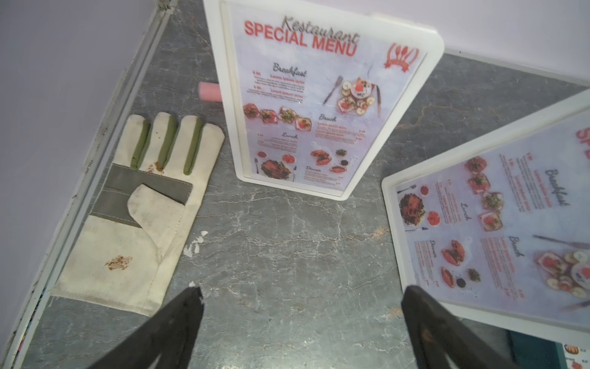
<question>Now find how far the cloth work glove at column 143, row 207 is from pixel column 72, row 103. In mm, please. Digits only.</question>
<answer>183</answer>
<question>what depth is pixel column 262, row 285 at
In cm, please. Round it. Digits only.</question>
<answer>28</answer>
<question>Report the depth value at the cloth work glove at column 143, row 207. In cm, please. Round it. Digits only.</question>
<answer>29</answer>
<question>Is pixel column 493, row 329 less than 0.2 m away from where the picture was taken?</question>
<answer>no</answer>
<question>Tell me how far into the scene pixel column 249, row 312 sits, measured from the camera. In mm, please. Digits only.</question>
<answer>272</answer>
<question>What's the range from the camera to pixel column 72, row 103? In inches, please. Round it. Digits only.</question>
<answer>12</answer>
